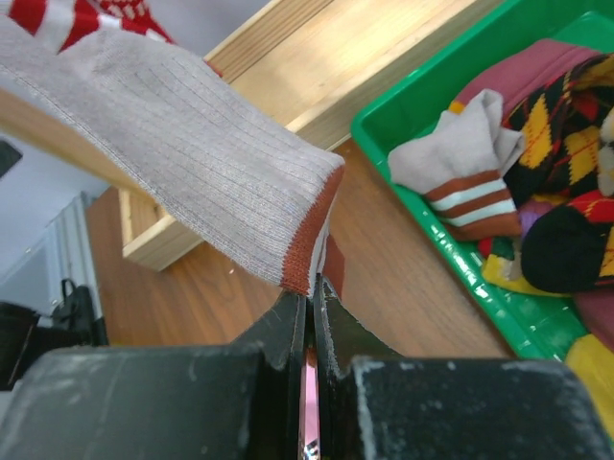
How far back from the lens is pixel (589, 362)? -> 23.4 centimetres
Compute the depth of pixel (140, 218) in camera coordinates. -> 47.5 centimetres
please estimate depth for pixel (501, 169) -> 26.8 centimetres
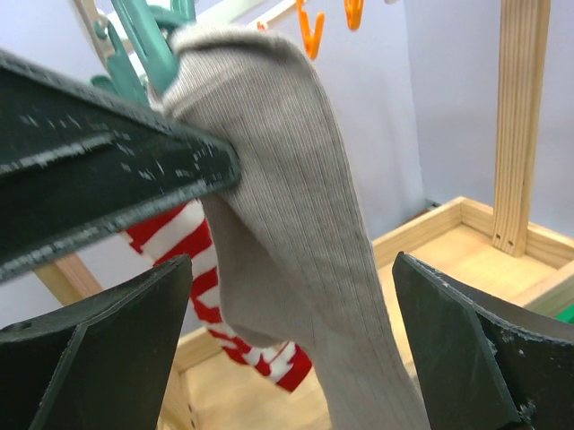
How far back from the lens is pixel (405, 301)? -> 13.4 centimetres
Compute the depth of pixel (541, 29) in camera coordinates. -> 36.4 centimetres
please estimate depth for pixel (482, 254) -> 55.5 centimetres
